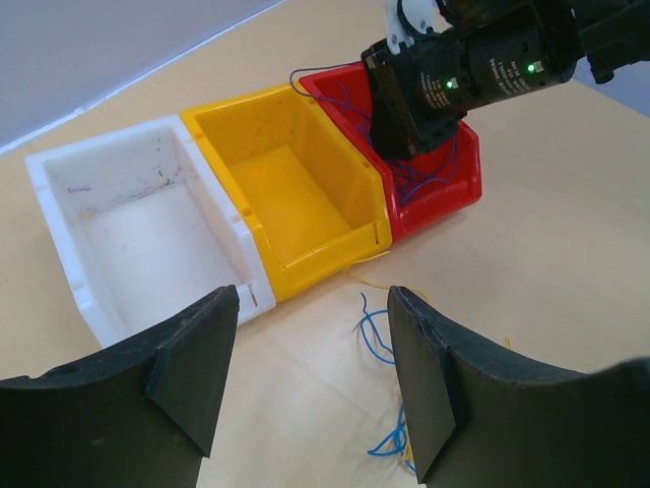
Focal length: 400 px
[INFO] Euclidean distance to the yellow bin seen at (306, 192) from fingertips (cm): 27.6
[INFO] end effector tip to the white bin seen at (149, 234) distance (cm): 27.0
